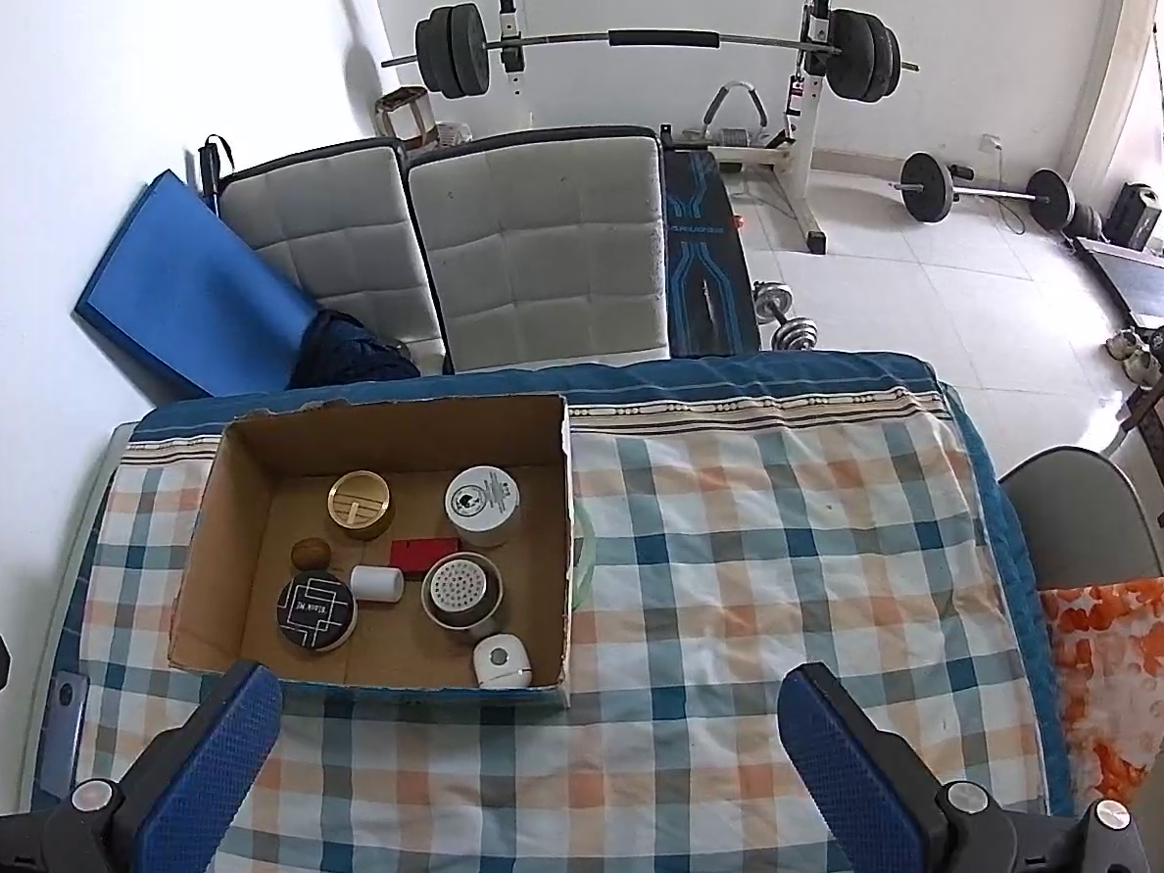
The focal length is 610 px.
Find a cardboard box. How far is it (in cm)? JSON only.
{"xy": [273, 470], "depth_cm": 62.3}
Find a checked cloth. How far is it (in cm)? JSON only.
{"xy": [632, 855], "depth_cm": 41.6}
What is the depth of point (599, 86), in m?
1.80
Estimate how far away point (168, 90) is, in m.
0.75
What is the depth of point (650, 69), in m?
1.72
